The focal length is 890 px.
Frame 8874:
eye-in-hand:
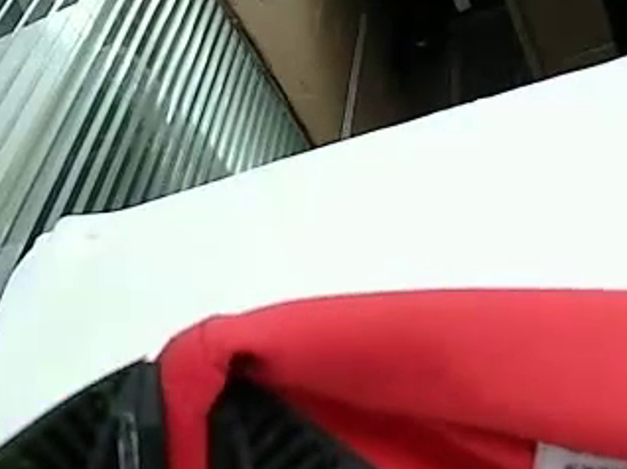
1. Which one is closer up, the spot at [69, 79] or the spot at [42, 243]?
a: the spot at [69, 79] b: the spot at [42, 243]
b: the spot at [42, 243]
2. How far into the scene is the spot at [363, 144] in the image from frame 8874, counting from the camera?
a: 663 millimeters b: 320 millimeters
a: 663 millimeters
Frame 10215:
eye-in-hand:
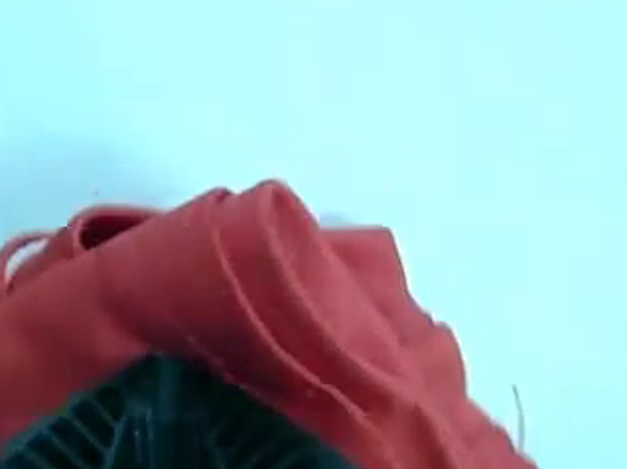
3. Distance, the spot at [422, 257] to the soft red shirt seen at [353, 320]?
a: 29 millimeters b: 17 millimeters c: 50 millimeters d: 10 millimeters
a: 29 millimeters
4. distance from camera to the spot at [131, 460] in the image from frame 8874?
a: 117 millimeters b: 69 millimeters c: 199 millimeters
a: 117 millimeters
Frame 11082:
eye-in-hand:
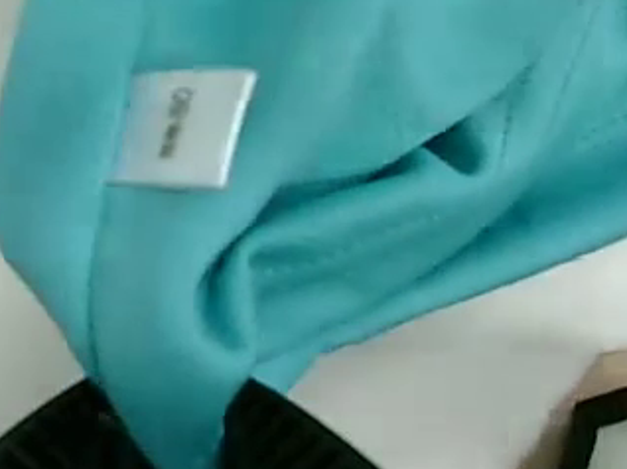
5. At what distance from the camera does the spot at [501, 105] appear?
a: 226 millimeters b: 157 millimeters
b: 157 millimeters
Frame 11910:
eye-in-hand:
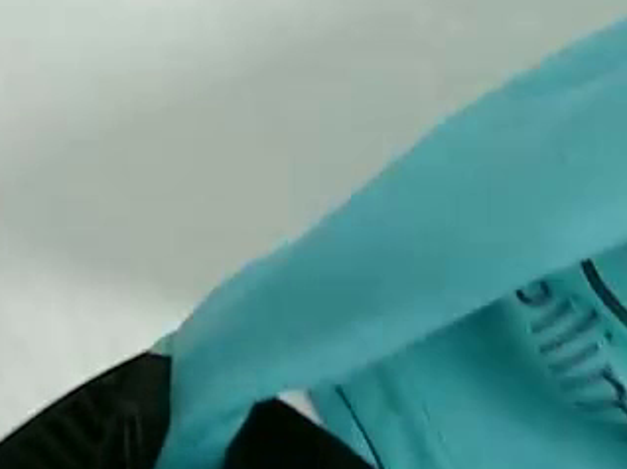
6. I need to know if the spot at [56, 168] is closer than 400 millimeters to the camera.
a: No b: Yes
b: Yes
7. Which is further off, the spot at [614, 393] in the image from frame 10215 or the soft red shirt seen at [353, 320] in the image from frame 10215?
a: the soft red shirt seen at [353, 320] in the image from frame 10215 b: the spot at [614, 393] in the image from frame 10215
b: the spot at [614, 393] in the image from frame 10215
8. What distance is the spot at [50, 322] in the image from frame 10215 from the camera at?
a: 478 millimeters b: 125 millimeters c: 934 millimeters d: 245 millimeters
b: 125 millimeters
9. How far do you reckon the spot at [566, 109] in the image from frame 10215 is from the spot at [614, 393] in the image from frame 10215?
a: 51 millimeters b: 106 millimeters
a: 51 millimeters
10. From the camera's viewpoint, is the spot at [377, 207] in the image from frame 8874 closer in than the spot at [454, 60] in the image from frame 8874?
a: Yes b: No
a: Yes
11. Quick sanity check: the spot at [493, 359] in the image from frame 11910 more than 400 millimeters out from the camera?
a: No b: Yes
a: No
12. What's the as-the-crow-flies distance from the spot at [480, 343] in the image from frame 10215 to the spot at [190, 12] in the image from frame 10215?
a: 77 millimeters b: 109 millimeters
a: 77 millimeters
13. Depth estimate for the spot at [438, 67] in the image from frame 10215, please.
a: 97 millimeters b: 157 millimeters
b: 157 millimeters
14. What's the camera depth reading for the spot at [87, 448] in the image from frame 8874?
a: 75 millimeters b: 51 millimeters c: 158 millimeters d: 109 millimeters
d: 109 millimeters
